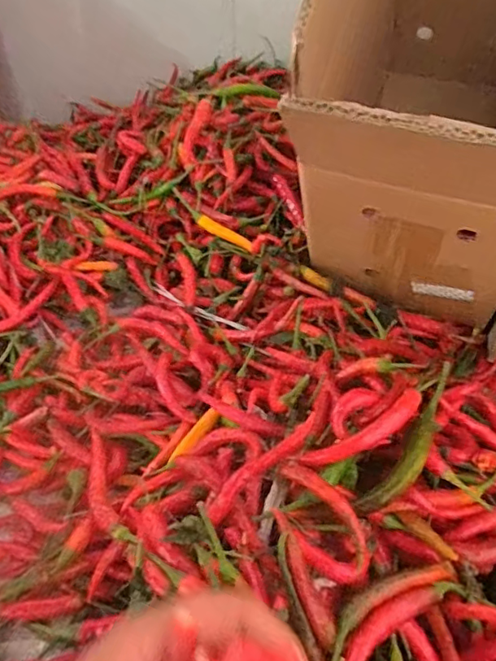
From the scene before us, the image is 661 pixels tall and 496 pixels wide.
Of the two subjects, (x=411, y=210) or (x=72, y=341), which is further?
(x=72, y=341)

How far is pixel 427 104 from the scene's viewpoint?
0.54 m

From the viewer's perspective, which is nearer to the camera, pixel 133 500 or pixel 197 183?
pixel 133 500

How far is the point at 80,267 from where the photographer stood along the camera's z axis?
47.5cm

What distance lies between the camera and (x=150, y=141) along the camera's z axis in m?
0.55

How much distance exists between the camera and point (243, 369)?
1.266 feet

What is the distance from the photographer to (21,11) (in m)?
0.70

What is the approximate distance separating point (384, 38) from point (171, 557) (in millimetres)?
486

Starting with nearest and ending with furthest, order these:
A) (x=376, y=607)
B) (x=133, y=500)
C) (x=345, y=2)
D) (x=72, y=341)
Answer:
(x=376, y=607) → (x=133, y=500) → (x=72, y=341) → (x=345, y=2)

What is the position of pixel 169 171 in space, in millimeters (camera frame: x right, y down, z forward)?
(-76, -155, 517)

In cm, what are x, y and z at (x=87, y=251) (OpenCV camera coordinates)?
(-14.7, -7.2, 48.7)

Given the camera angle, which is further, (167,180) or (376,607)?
(167,180)

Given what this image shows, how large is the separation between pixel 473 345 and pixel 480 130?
26.0 cm

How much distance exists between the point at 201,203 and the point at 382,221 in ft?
0.64

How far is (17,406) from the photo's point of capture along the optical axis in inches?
14.75

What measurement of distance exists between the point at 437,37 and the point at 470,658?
0.50 meters

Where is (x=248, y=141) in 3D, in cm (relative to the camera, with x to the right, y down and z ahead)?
(0.0, -17.9, 50.2)

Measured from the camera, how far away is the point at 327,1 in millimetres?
480

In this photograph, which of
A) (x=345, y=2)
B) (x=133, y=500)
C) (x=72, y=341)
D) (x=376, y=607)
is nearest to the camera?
(x=376, y=607)

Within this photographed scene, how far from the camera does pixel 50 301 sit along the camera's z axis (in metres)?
0.49

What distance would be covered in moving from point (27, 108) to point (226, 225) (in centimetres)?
45.9

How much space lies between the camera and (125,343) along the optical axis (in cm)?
43.6

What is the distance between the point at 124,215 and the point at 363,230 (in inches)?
9.79
